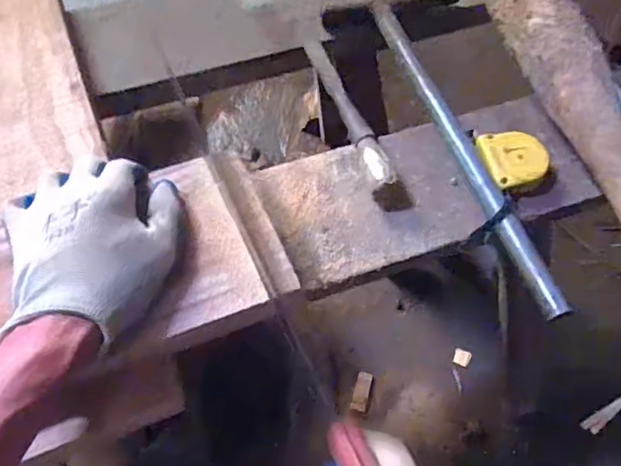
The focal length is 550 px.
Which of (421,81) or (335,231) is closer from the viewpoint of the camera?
(335,231)

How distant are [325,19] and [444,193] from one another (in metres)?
0.269

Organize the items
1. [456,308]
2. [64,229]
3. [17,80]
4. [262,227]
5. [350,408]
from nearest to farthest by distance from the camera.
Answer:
[64,229] → [262,227] → [17,80] → [350,408] → [456,308]

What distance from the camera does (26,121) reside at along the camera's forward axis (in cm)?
50.5

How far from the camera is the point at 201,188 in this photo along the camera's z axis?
427mm

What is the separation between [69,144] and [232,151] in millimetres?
171

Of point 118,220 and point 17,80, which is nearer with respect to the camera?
point 118,220

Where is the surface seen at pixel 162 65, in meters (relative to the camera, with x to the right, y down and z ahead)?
(-0.154, -0.175, 0.577)

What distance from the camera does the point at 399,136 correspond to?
53.4 cm

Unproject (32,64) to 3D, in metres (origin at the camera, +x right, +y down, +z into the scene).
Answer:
(-0.270, -0.164, 0.543)

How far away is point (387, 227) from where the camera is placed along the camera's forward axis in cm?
47.6

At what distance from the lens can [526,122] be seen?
1.732ft

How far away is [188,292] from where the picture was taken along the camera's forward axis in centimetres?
37.8

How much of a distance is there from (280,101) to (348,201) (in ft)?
0.578

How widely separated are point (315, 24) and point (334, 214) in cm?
26.5

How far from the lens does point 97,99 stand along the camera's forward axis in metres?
0.551

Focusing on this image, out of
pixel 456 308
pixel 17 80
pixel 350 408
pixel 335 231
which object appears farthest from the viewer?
pixel 456 308

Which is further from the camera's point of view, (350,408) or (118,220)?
(350,408)

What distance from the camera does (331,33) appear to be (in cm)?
62.8

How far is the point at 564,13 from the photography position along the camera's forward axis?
1.664ft

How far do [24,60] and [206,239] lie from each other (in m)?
0.305

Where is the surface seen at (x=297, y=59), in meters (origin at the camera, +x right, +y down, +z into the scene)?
(-0.014, -0.191, 0.603)

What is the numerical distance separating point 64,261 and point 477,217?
0.326m
